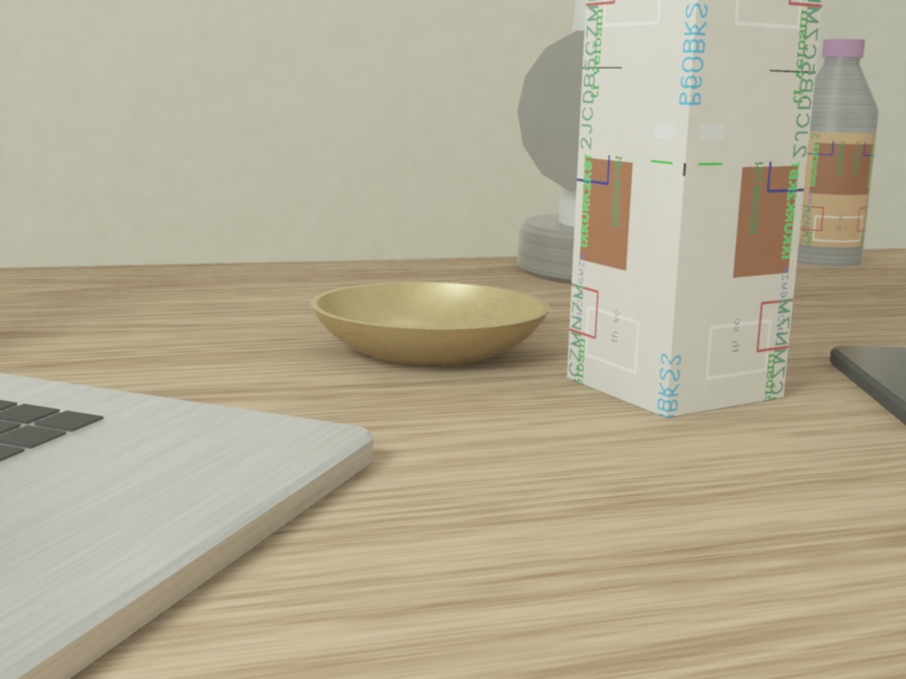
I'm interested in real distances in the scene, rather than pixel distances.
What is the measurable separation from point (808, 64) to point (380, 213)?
114.44 inches

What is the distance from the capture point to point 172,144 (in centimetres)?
294.5

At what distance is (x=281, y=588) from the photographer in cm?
27.7

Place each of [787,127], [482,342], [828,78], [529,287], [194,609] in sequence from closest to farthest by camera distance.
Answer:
[194,609] → [787,127] → [482,342] → [529,287] → [828,78]

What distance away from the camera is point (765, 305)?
444 mm

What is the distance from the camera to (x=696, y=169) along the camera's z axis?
1.342 ft

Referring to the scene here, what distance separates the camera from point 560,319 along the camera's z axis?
61.0cm

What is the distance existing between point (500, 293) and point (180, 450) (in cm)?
25.0

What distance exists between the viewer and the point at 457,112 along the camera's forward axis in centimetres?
335.2

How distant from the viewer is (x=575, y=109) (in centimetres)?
70.5

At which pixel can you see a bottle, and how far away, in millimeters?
(838,159), 806 millimeters

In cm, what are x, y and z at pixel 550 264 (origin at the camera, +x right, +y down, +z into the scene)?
(6.6, -5.1, 72.5)

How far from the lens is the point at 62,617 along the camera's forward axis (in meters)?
0.235

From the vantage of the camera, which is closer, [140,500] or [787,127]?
[140,500]

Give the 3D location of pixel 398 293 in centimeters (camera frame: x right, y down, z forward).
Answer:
(-2.9, -2.5, 56.7)

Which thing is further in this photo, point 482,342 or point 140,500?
point 482,342

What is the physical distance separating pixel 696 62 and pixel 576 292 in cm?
11.6

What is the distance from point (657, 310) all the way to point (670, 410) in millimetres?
40
